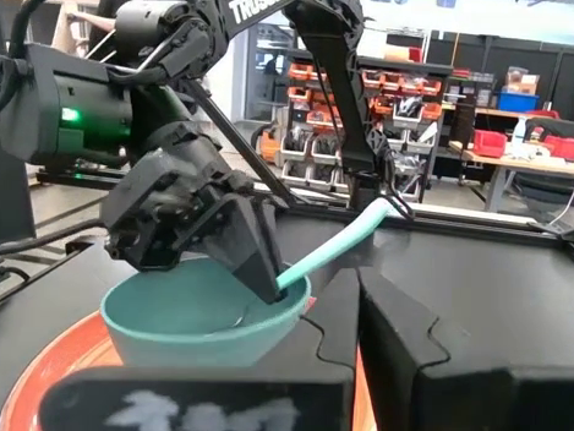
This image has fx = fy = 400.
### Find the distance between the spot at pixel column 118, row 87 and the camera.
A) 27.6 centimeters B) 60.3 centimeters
A

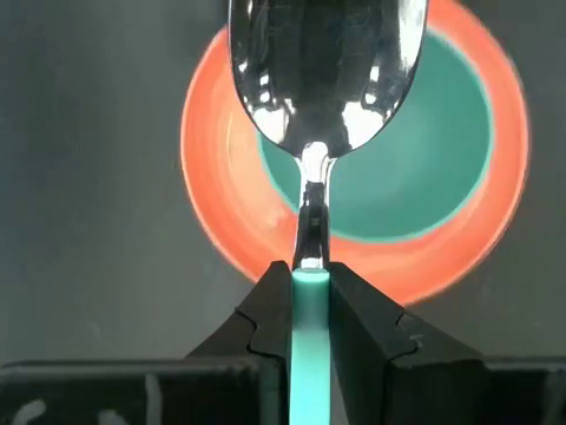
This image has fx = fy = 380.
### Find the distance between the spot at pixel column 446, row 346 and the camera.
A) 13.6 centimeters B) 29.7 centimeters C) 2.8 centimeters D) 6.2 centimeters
D

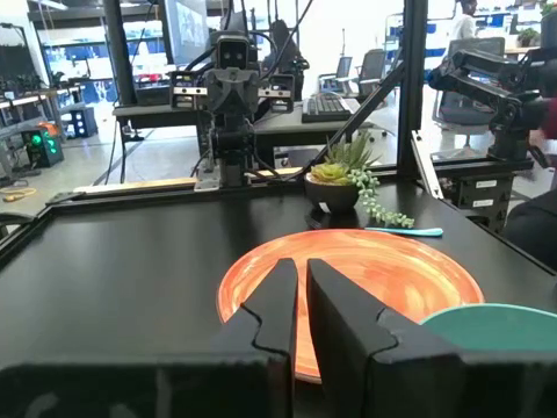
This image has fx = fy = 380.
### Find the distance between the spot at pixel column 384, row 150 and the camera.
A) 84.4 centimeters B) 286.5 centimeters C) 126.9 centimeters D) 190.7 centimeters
A

